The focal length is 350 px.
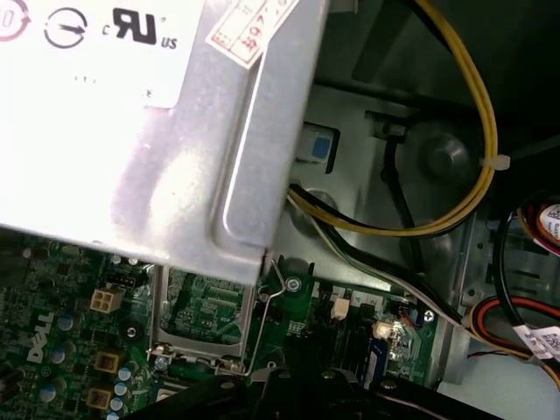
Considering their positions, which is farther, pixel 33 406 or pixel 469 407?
pixel 33 406

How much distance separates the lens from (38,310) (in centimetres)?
18.1

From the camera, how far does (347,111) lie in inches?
7.91

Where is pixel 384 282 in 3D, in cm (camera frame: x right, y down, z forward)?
(5.7, 3.7, 18.8)

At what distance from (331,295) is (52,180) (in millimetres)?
143

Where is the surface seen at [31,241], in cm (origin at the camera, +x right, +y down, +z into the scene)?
(-13.3, 1.4, 18.2)

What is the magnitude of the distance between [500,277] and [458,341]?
0.078 m

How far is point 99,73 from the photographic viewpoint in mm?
45

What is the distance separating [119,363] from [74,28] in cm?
17.1

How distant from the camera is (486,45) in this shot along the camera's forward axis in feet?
0.430

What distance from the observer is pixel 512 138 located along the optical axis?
0.639ft

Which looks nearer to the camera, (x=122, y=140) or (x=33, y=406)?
(x=122, y=140)

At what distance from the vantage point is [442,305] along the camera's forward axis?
0.565ft

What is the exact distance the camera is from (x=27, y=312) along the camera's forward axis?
181 millimetres

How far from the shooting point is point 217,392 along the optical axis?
9.6cm

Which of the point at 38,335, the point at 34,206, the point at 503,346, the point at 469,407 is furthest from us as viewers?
the point at 38,335

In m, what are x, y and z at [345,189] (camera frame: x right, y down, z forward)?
(0.037, -0.014, 0.197)

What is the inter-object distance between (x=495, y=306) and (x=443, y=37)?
12.2cm

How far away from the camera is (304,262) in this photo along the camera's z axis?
0.192 m

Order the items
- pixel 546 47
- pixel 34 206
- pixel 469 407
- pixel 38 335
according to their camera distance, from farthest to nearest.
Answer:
pixel 38 335 > pixel 546 47 > pixel 469 407 > pixel 34 206

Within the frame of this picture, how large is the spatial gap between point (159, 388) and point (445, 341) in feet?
0.501

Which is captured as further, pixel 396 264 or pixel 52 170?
pixel 396 264

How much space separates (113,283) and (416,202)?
172 mm
